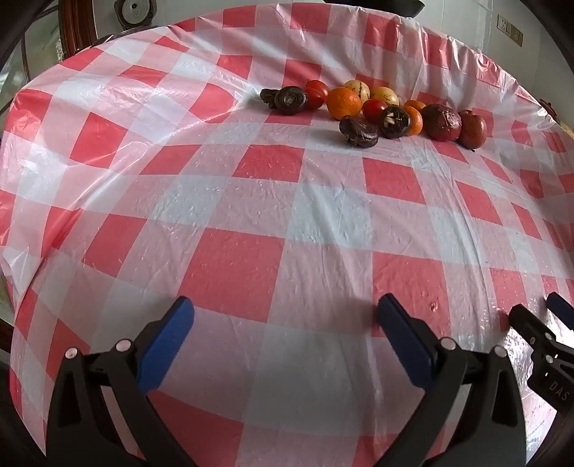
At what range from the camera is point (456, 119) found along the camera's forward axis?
0.21m

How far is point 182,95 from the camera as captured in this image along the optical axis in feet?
0.68

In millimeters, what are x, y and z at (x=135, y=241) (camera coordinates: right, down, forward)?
(-114, 4, 140)

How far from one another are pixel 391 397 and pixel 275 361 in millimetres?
64

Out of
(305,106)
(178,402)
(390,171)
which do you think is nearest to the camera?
(178,402)

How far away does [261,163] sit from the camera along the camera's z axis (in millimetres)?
189

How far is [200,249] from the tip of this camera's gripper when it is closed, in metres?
0.06

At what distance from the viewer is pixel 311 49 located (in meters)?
0.24

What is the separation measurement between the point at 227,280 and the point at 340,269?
2.62 inches

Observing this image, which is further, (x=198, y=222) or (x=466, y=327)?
(x=198, y=222)

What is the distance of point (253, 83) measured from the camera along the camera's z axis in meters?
0.28

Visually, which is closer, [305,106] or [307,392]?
[307,392]

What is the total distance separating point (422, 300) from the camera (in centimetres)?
11.2

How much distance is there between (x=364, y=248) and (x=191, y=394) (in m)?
0.13

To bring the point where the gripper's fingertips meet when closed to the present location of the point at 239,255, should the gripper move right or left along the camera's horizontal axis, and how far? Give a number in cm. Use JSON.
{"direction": "left", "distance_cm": 2.9}

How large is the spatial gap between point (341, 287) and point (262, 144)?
0.530ft

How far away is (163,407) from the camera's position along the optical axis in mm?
77

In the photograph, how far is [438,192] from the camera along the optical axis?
0.17m

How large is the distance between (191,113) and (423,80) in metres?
0.35

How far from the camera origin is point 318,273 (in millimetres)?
126

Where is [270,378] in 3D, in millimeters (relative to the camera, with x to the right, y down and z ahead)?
(-8, 69, 92)

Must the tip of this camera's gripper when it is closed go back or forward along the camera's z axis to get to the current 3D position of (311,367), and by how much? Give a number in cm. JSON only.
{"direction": "back", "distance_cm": 3.6}

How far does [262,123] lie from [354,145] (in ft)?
0.37

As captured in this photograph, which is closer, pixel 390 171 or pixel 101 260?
pixel 101 260

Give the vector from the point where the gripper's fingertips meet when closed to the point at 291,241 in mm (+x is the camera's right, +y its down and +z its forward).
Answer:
(3, -32, 9)

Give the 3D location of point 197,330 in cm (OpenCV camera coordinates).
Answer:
(-4.8, 5.1, 10.6)

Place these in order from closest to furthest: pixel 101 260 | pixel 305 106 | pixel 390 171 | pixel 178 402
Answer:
pixel 178 402
pixel 101 260
pixel 390 171
pixel 305 106
